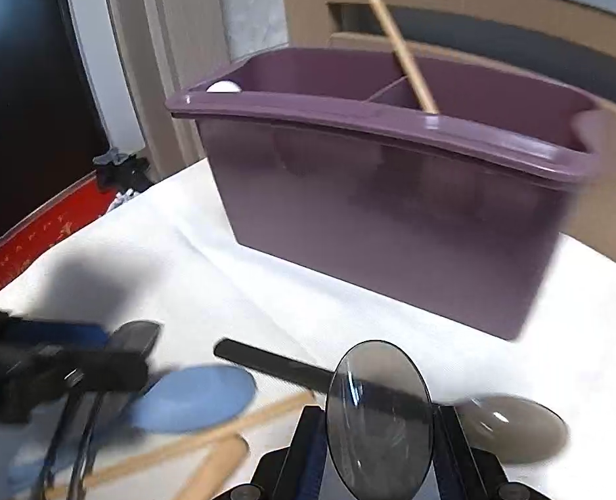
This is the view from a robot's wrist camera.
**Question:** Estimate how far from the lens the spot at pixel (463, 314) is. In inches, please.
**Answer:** 7.0 in.

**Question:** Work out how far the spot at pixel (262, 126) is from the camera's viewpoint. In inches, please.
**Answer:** 6.7 in.

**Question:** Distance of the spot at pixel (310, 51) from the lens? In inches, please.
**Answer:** 8.6 in.

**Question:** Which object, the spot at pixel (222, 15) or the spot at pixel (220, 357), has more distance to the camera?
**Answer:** The spot at pixel (222, 15).

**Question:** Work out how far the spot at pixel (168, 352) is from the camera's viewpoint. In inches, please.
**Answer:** 7.7 in.

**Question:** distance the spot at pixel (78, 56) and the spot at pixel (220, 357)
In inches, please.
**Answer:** 64.3 in.

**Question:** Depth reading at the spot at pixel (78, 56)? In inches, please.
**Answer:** 50.3 in.

